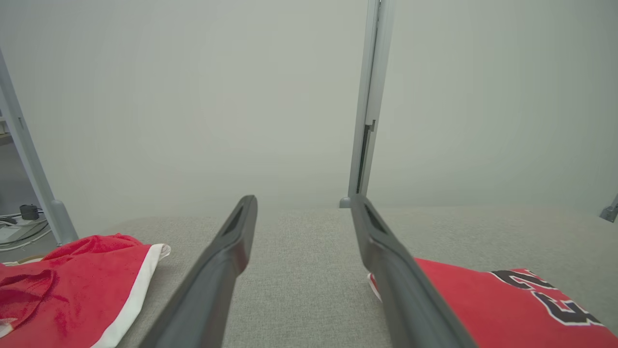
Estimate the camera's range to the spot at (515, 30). 62.2 cm
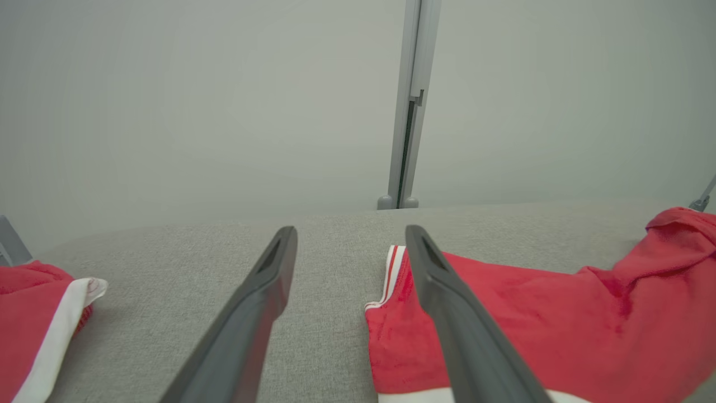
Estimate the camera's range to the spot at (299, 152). 64.7 cm
